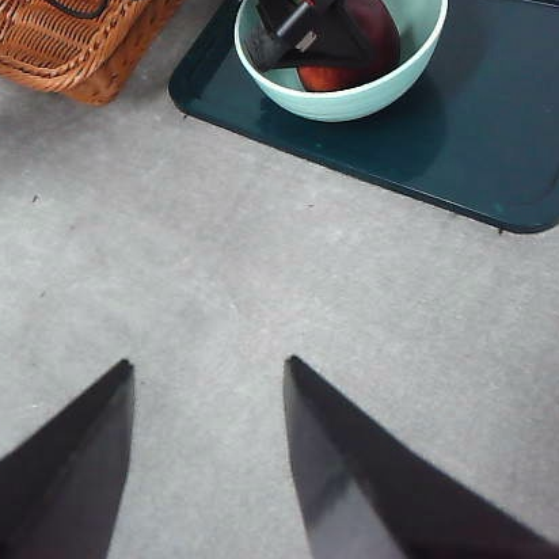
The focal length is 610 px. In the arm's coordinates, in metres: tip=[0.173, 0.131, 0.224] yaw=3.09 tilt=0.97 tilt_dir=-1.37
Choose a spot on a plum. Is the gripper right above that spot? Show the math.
Plum: at (365, 22)
Spot straight below the gripper: (353, 511)
Gap right in the image ≈ 0.046 m
Gap up in the image ≈ 0.240 m
Image right, in the arm's axes = (cos(yaw), sin(yaw)) = (cos(3.09), sin(3.09)) = (-0.999, 0.052)
Image up, in the arm's axes = (-sin(yaw), cos(yaw)) = (-0.052, -0.999)
Move = gap right · image right + gap up · image up = 0.046 · (-0.999, 0.052) + 0.240 · (-0.052, -0.999) = (-0.058, -0.237) m
Target = tip + move = (0.173, 0.131) + (-0.058, -0.237) = (0.115, -0.106) m
Distance to move = √((-0.058)² + (-0.237)²) = 0.244 m
Lined up (within 0.02 m)? 0.244 ≥ 0.02, so no
